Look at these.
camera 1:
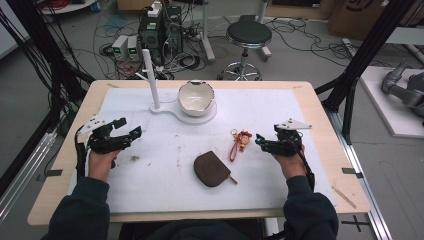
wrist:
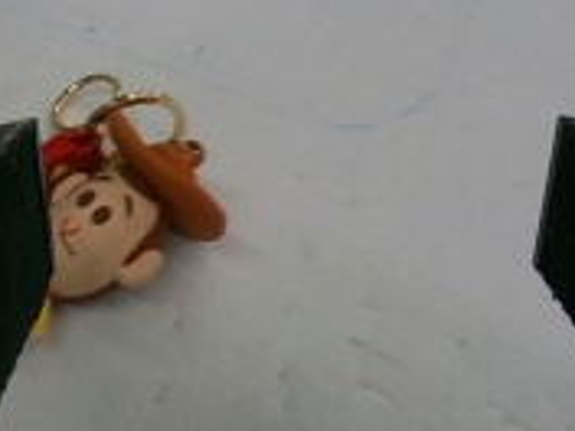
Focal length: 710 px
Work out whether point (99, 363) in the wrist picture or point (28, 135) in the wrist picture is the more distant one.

Point (99, 363) in the wrist picture.

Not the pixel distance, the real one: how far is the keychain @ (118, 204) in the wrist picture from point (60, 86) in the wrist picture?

74 millimetres.

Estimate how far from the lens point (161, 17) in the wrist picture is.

239 millimetres.

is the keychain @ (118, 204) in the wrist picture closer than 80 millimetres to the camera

No.

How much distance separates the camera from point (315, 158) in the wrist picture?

207 millimetres.

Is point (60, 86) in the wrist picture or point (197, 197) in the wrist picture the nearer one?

Point (197, 197) in the wrist picture.

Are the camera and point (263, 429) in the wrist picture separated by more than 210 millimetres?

No.

